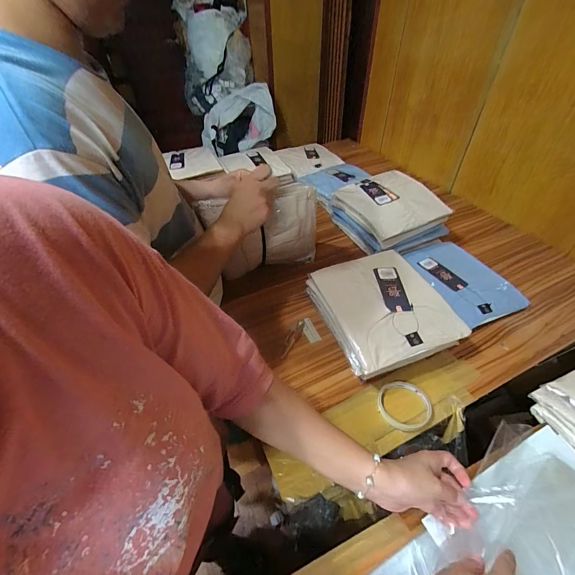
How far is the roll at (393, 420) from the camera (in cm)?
50.6
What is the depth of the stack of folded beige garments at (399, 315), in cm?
60.5
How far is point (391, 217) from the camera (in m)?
0.76
